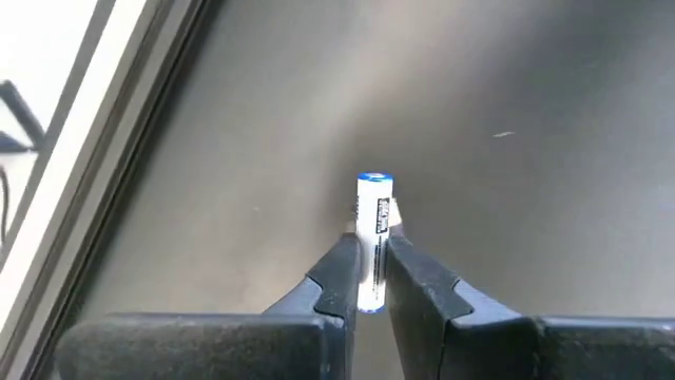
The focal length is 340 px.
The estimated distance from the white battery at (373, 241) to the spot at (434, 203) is 0.087m.
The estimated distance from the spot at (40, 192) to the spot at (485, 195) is 0.225m.
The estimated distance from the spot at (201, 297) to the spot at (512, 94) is 0.199m.
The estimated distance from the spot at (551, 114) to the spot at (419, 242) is 0.094m.
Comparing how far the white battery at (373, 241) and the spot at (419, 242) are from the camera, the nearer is the white battery at (373, 241).
